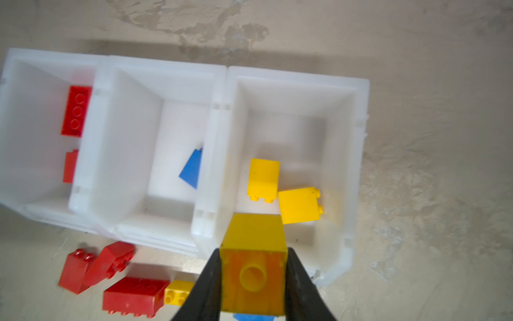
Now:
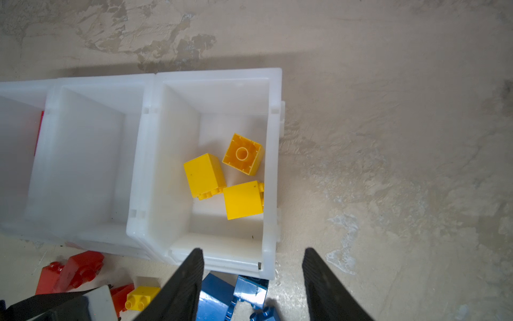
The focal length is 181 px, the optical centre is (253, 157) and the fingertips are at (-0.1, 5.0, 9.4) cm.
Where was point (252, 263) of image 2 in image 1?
[310, 270]
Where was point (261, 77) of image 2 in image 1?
[347, 87]
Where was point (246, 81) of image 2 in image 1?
[328, 89]
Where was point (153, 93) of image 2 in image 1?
[224, 88]
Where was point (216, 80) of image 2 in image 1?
[299, 83]
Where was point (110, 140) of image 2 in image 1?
[150, 127]
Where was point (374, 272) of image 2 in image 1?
[414, 283]
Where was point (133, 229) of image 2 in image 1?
[198, 230]
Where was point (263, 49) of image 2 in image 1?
[320, 50]
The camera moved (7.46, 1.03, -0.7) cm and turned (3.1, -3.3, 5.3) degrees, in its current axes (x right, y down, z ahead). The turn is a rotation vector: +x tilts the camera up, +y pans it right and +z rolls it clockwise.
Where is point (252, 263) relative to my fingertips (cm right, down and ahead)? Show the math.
Match in image 1: (310, 270)
Lens distortion: small
With the camera's turn undone = (310, 270) rotated by (-3.1, 3.3, -5.3) degrees = (335, 280)
Disparity in x = 335 - 252 = 83 px
Pixels from centre = 335 - 253 = 82 px
Depth = (focal length * move right - pixels from centre * move ahead) / disparity = (181 * 7.46 - 82 * (-0.7)) / 83 = (1350.26 - (-57.4)) / 83 = 1407.66 / 83 = 17.0 cm
Right of the camera: about -0.1 cm
Down from the camera: about 9.3 cm
Offset = (right, down, depth) - fingertips = (-0.1, 9.3, 17.0) - (-0.1, 5.0, 9.4) = (0.0, 4.3, 7.6) cm
Between the fingers? no
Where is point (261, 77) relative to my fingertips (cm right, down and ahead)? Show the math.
Match in image 1: (347, 87)
Lens distortion: small
With the camera's turn undone = (347, 87) rotated by (-3.1, 3.3, -5.3) degrees = (352, 87)
Disparity in x = 352 - 261 = 91 px
Pixels from centre = 352 - 253 = 99 px
Depth = (focal length * move right - pixels from centre * move ahead) / disparity = (181 * 7.46 - 99 * (-0.7)) / 91 = (1350.26 - (-69.3)) / 91 = 1419.56 / 91 = 15.6 cm
Right of the camera: about 0.7 cm
Down from the camera: about -6.5 cm
Offset = (right, down, depth) - fingertips = (0.7, -6.5, 15.6) - (-0.1, 5.0, 9.4) = (0.8, -11.5, 6.2) cm
Between the fingers? no
